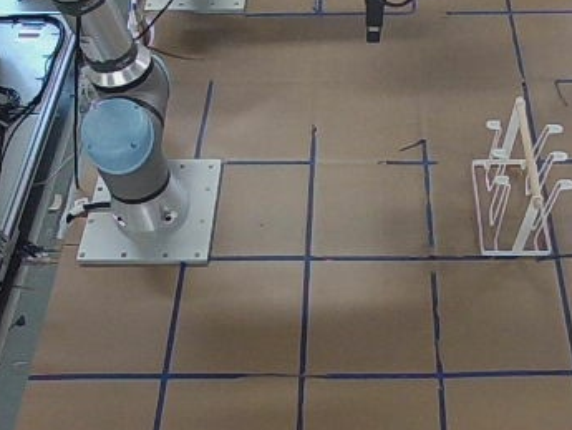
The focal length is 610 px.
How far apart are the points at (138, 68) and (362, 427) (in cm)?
72.9
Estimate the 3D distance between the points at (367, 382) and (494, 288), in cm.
30.4
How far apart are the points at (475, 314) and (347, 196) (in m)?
0.362
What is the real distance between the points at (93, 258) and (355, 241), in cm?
50.6
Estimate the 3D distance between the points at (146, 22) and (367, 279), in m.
0.886
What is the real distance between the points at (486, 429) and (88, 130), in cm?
83.1
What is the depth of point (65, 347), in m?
1.089
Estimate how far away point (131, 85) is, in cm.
107.1
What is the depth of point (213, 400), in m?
1.042
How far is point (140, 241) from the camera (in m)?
1.184
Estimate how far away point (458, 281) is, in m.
1.151
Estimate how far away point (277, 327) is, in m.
1.108
